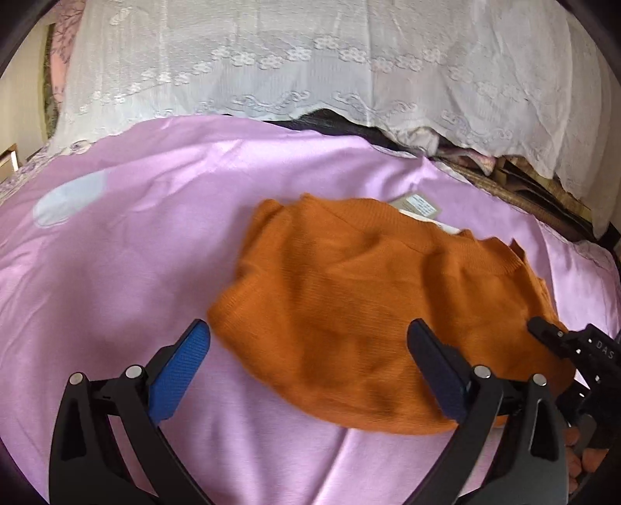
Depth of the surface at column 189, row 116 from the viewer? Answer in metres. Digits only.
0.381
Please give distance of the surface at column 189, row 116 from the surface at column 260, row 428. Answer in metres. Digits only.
0.514
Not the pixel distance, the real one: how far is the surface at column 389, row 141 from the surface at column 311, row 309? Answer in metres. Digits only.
0.445
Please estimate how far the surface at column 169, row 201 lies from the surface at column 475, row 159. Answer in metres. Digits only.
0.551
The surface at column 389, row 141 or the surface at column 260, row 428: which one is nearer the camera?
surface at column 260, row 428
